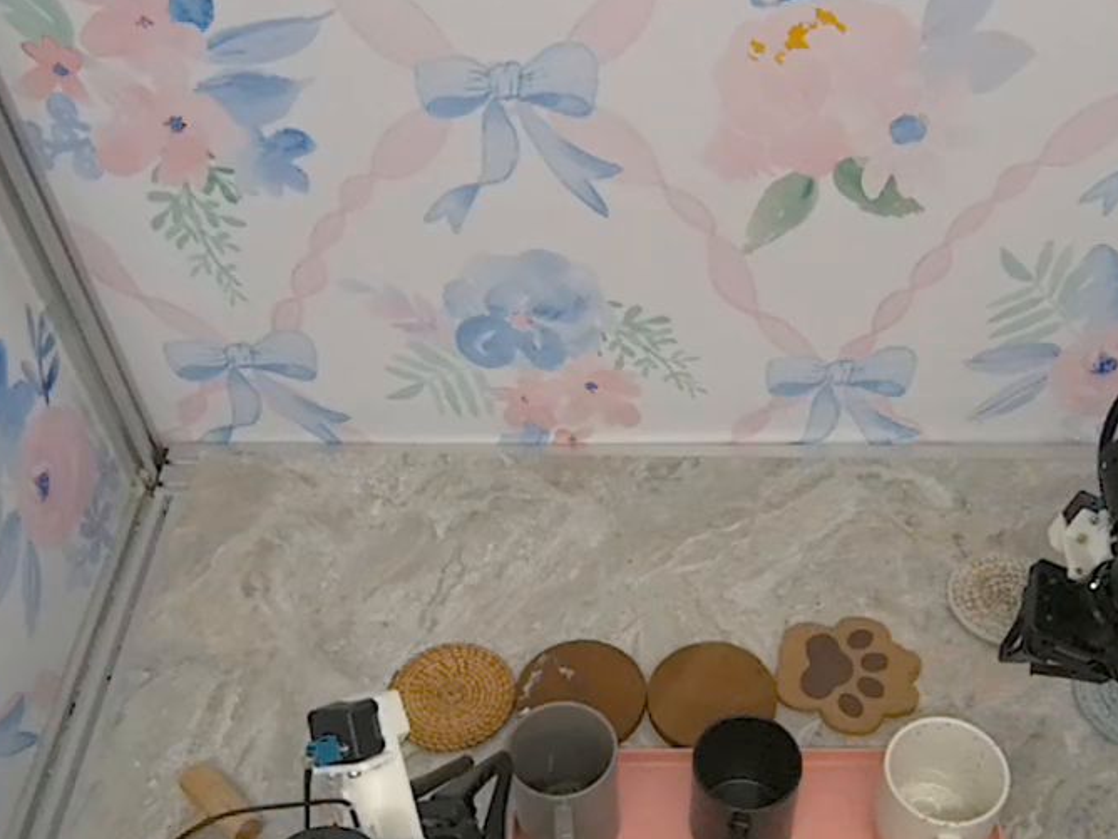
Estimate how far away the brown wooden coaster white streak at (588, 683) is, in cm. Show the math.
Physical size ≈ 11.3 cm
Opposite edges: (526, 660), (650, 706)
Size in pixels = √((650 − 526)² + (706 − 660)²) = 132 px
Focal length ≈ 1250 px
Distance from the camera = focal length × physical size / size in pixels = 1250 × 11.3 / 132 = 107.0 cm
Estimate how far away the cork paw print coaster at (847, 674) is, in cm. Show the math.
Physical size ≈ 12.0 cm
Opposite edges: (777, 674), (917, 674)
Size in pixels = 917 − 777 = 140 px
Distance from the camera = focal length × physical size / size in pixels = 1250 × 12.0 / 140 = 107.1 cm
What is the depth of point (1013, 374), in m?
1.198
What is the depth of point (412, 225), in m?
1.071
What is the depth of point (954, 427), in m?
1.256
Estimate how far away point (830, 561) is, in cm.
115.2
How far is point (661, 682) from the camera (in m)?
1.060
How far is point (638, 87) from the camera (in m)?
0.981
